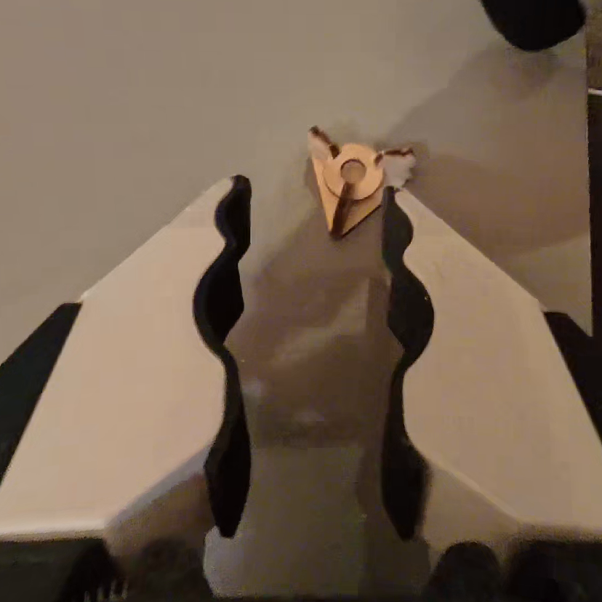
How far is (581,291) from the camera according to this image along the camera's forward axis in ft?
0.552

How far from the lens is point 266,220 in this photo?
0.580 feet

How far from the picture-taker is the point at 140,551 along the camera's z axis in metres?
0.067

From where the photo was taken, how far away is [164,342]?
0.089 m

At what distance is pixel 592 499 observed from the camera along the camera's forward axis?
0.067 meters

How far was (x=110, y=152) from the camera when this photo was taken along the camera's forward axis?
184 millimetres

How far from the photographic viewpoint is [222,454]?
7.4 centimetres
